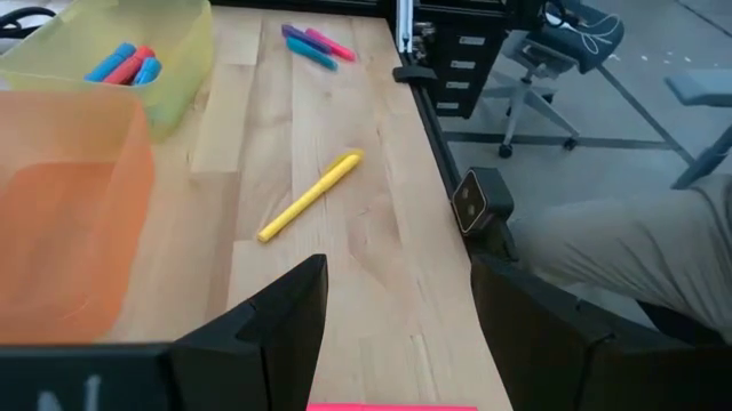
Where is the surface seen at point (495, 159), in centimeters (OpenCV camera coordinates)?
(58.6, -23.0, 171.1)

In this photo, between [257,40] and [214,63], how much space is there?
8.1 centimetres

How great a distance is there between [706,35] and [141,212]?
4526mm

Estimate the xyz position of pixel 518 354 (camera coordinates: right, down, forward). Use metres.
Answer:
(0.032, 0.032, 0.080)

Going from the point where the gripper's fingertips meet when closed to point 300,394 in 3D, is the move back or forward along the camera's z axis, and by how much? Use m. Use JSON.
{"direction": "back", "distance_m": 0.031}

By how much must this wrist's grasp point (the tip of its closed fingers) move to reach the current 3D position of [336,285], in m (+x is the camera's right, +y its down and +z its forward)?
(-0.035, 0.040, 0.176)

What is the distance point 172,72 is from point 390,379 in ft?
1.086

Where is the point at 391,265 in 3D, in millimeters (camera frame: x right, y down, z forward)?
(18, 46, 304)

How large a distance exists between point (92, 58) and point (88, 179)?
0.586 ft

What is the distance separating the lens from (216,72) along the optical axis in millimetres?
445

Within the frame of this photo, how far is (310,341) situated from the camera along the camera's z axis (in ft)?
0.277

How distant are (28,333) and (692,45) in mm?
4254

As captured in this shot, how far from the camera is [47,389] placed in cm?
3.6

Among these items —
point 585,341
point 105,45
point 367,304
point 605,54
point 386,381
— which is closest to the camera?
point 585,341

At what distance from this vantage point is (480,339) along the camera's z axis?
0.898ft

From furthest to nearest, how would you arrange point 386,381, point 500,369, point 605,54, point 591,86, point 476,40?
1. point 591,86
2. point 605,54
3. point 476,40
4. point 386,381
5. point 500,369

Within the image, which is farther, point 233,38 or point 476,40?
point 476,40

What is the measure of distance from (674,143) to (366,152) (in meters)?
2.381

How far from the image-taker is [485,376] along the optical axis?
0.257 meters

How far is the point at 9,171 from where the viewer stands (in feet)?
1.009

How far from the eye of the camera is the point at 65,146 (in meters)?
0.316

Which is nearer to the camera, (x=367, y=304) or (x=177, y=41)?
(x=367, y=304)

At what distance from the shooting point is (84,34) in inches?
15.50

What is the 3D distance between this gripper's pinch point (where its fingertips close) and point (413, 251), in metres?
0.209

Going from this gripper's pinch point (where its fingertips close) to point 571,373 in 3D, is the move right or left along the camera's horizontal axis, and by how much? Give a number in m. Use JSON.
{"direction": "right", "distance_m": 0.025}

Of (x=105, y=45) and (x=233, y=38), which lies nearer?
(x=105, y=45)

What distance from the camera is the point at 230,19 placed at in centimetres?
53.4
